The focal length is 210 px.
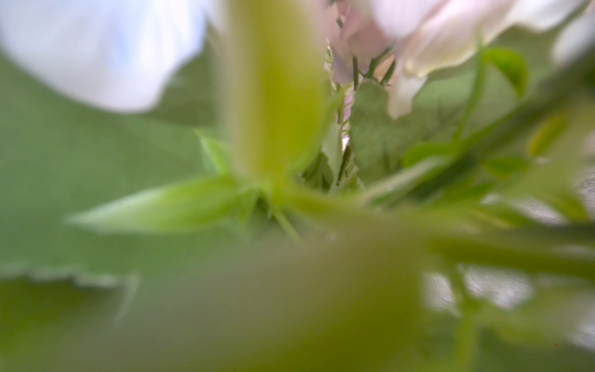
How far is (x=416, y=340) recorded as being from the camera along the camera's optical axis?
9.4cm

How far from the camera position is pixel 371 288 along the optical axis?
82mm

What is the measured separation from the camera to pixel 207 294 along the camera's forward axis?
75 millimetres

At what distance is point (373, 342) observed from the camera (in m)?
0.07

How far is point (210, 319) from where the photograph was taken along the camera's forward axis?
0.226 ft

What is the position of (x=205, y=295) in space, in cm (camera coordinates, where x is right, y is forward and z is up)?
(-2.8, 7.4, -3.8)

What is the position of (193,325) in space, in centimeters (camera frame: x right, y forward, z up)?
(-2.9, 6.7, -4.4)

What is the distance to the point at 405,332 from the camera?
0.08 m

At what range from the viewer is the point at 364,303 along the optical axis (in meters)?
0.08

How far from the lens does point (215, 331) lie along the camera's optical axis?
67mm

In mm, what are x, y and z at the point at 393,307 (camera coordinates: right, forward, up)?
(44, 82, -46)

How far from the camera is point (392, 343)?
0.07 m
